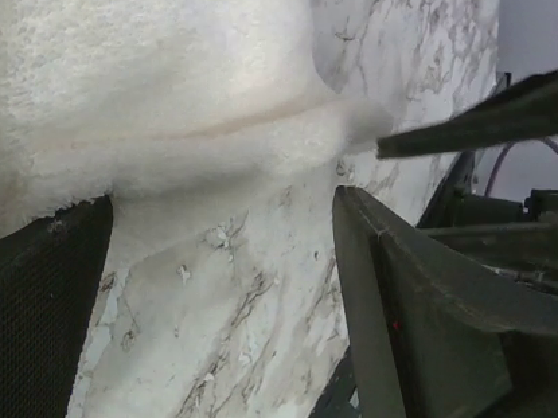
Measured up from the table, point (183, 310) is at 0.0 cm.
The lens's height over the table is 11.3 cm.
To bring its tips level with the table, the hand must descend 3.3 cm.
